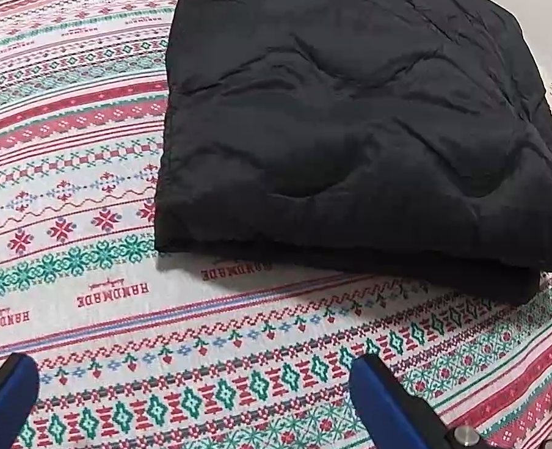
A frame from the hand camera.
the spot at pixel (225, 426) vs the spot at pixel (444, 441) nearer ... spot at pixel (444, 441)
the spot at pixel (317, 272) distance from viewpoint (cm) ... 22.1
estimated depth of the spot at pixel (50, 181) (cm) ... 20.4
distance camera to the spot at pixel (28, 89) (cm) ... 24.7
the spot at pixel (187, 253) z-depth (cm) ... 20.3
